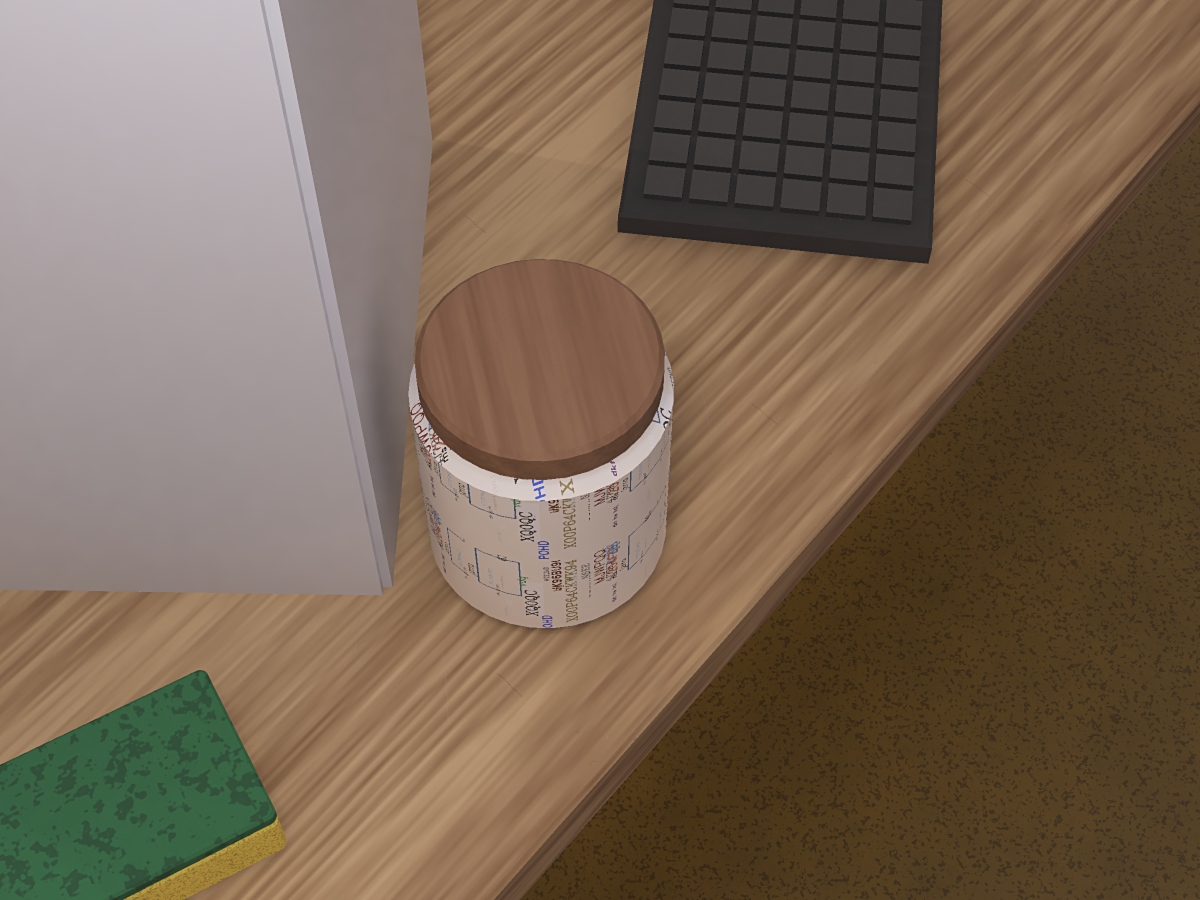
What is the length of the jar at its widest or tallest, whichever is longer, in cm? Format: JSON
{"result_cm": 13.4}
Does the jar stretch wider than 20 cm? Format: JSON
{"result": false}
